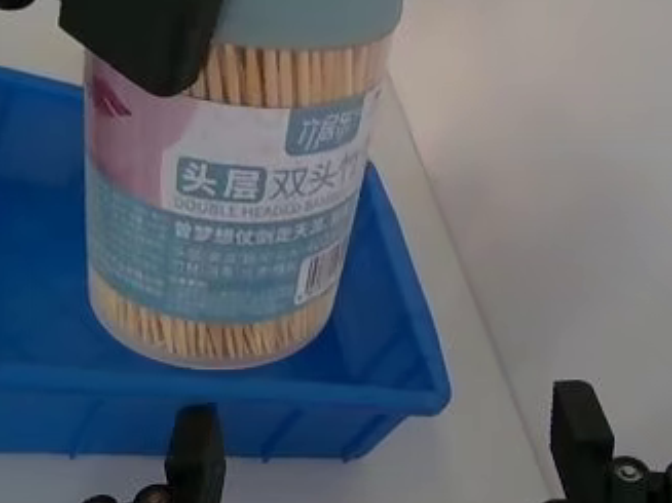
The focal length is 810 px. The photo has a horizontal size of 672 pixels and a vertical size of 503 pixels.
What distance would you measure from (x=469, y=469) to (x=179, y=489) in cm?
37.3

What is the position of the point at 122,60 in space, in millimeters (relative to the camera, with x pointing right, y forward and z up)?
(-29, 109, 26)

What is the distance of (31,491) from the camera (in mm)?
359

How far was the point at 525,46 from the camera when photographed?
0.566 metres

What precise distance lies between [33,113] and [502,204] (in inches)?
12.41

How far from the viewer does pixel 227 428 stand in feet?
1.241

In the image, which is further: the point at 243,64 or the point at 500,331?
the point at 500,331

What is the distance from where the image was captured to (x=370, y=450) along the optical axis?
0.458m

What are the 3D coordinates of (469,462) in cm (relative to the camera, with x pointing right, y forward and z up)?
(7.8, 48.4, -12.2)

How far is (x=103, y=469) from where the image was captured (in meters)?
0.378

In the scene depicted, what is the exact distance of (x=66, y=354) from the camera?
0.404m

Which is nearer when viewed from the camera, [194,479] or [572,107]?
[194,479]

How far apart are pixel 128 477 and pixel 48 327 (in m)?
0.084

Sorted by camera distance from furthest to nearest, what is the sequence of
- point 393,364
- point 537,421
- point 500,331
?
point 500,331, point 537,421, point 393,364

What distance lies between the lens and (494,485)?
48.1 centimetres

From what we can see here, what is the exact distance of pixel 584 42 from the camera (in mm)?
516

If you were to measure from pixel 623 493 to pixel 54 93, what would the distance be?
1.165 ft

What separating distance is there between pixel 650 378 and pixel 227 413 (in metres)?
0.236

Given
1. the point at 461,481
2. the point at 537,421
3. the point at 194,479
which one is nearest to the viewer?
the point at 194,479

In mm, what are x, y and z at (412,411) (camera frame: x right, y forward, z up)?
(36, 392, -75)

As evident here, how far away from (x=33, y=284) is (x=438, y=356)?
207mm

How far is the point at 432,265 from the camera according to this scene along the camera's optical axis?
574 mm
